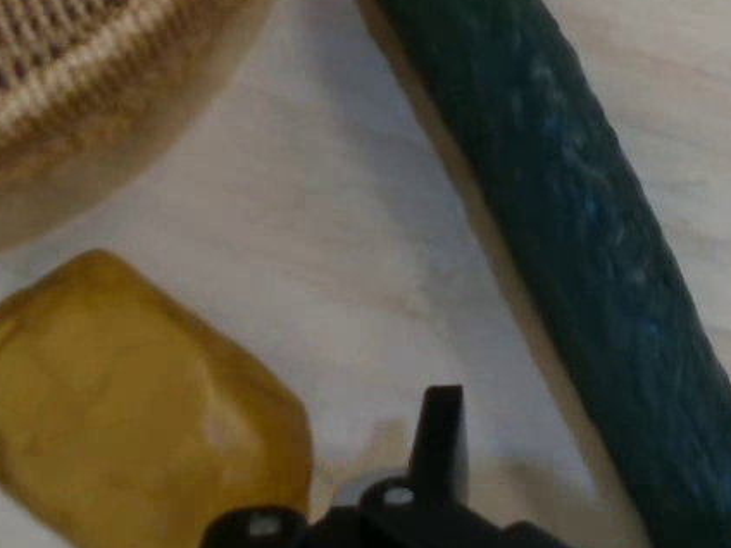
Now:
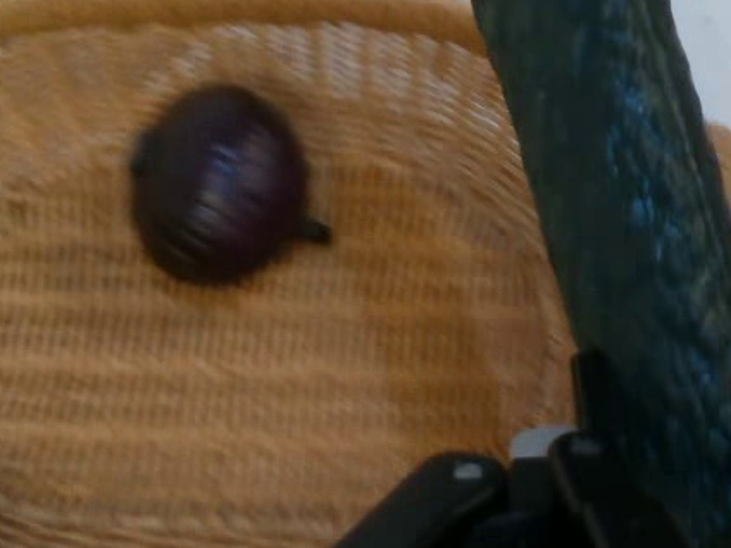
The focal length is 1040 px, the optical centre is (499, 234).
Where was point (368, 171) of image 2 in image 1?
out of view
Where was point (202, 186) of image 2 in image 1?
out of view
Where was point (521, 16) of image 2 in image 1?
moved
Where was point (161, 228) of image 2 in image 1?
out of view
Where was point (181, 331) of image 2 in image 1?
out of view
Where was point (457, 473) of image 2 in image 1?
on the gripper
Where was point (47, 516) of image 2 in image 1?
out of view
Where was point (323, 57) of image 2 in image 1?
out of view
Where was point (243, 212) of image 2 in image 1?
out of view
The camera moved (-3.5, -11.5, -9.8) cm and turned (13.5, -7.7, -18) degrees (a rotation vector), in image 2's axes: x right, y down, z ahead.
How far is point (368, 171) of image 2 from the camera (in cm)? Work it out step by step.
Match in image 1: out of view, so can't triangulate
Depth by eye ≈ 47.7 cm
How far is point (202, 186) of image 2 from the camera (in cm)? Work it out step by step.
Match in image 1: out of view, so can't triangulate
Depth by eye ≈ 39.8 cm
